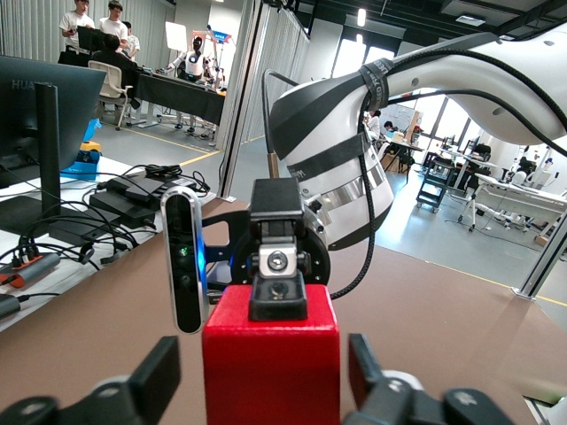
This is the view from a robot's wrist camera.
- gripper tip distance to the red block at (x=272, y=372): 2 cm.
